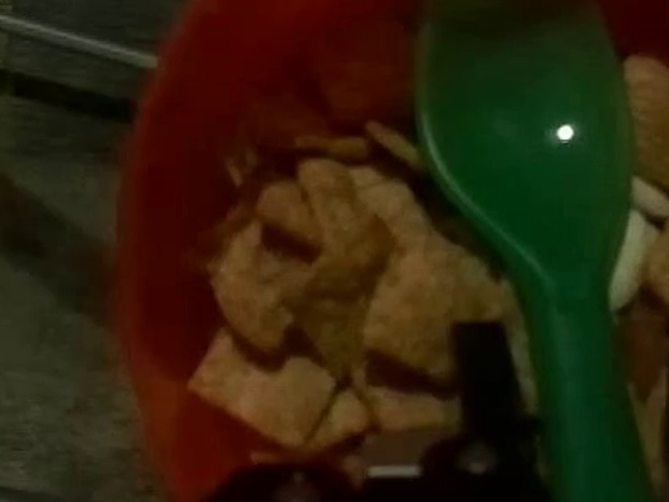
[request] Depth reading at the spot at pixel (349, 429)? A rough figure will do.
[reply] ~7 inches.
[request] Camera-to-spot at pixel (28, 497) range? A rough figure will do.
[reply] ~9 inches.
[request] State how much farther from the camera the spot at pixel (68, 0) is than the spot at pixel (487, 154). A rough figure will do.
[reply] ~29 inches.
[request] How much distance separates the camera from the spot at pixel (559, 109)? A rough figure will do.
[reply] ~7 inches.
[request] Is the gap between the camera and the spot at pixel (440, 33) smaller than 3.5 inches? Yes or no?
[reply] No.
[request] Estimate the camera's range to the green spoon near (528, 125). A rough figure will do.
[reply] ~7 inches.
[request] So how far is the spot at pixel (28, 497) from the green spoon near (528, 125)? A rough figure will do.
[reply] ~4 inches.
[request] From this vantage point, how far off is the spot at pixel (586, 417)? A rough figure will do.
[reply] ~7 inches.
